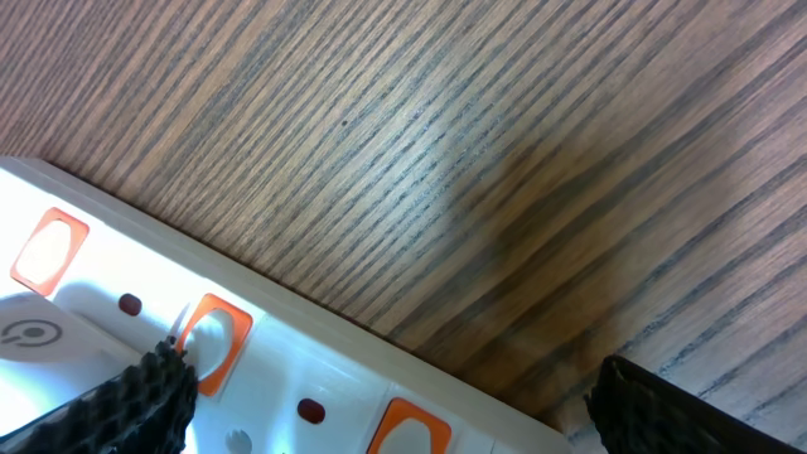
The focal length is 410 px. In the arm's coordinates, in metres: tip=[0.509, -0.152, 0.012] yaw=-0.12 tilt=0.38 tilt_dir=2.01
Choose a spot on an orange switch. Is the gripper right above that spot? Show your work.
Orange switch: pixel (52, 246)
Going straight down, the gripper lands at: (398, 375)
Offset right in the image ≈ -0.096 m
Offset up in the image ≈ 0.027 m
Image right, in the arm's axes = (cos(yaw), sin(yaw)) = (cos(-0.12), sin(-0.12)) = (0.993, -0.120)
Image up, in the arm's axes = (-sin(yaw), cos(yaw)) = (0.120, 0.993)
Move = offset right × image right + offset up × image up = -0.096 × (0.993, -0.120) + 0.027 × (0.120, 0.993) = (-0.092, 0.038) m
New position = tip + move = (0.509, -0.152) + (-0.092, 0.038) = (0.417, -0.114) m
Distance to move = √((-0.092)² + 0.038²) = 0.100 m
Lined up (within 0.02 m)? 0.100 ≥ 0.02, so no
